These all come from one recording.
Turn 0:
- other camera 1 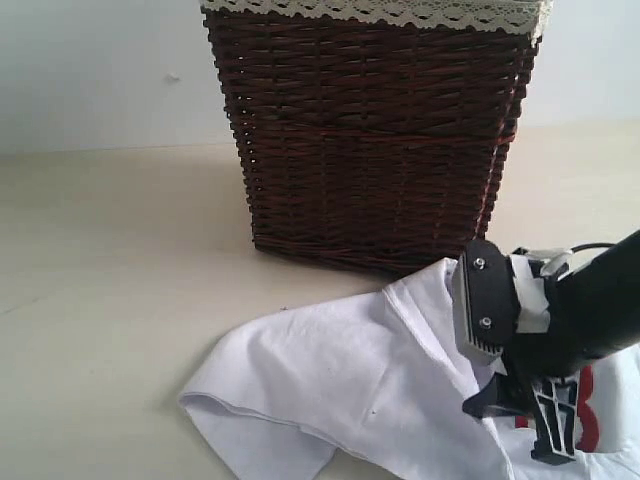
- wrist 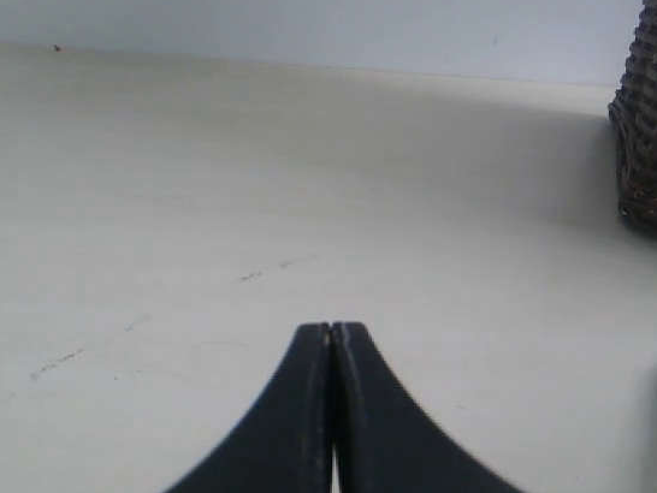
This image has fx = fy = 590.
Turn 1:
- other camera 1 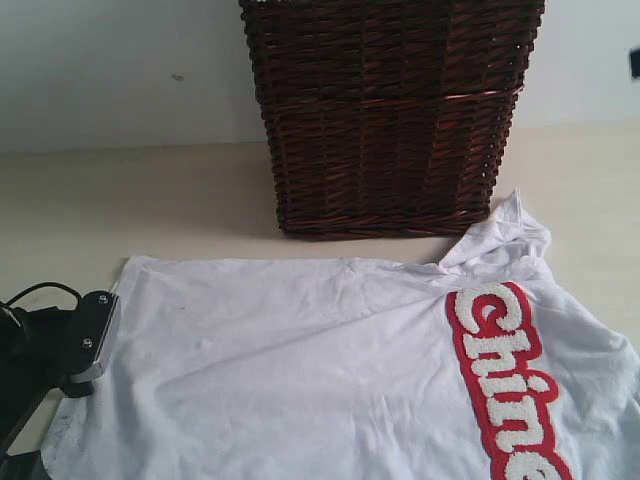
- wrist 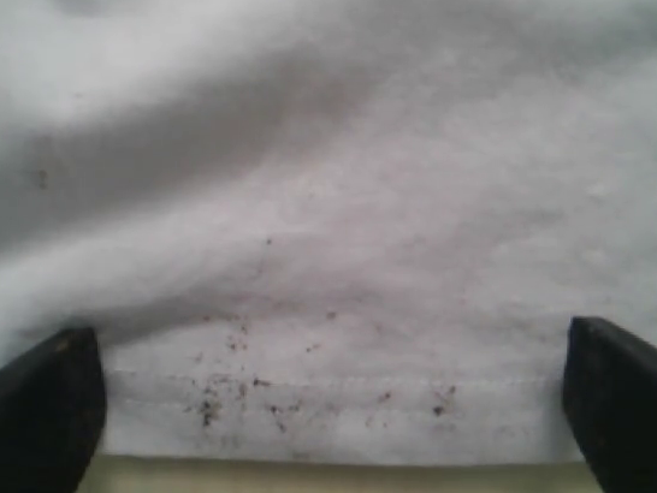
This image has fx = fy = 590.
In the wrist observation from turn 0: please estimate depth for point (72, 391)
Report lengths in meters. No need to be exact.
about 0.29 m
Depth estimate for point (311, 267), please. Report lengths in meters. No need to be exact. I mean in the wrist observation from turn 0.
about 0.38 m
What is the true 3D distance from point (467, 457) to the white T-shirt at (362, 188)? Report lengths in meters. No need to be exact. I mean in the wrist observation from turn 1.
about 0.06 m
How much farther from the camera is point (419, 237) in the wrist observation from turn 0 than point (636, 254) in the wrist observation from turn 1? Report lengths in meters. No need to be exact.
0.30 m
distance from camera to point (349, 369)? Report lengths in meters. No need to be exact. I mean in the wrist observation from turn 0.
about 0.10 m
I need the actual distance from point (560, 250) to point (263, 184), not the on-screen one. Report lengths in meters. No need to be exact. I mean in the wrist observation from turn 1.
about 0.06 m
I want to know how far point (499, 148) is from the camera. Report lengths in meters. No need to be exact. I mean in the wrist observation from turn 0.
about 0.54 m
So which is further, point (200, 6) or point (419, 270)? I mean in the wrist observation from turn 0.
point (200, 6)
